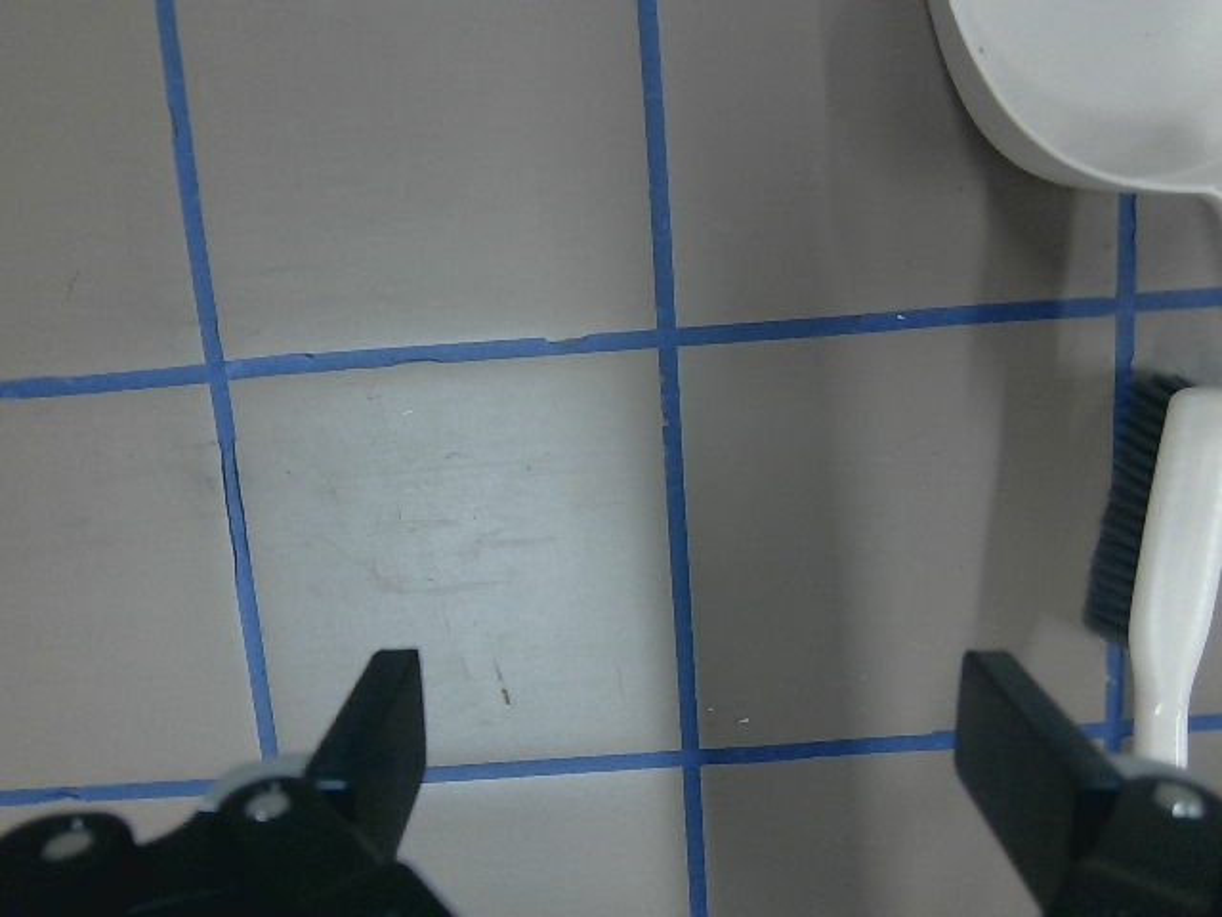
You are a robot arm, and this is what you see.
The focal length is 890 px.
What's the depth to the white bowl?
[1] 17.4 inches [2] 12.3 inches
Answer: 1
